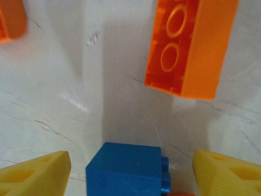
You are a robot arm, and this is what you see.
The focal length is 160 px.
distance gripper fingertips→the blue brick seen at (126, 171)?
15 millimetres

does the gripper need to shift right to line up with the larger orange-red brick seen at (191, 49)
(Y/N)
Y

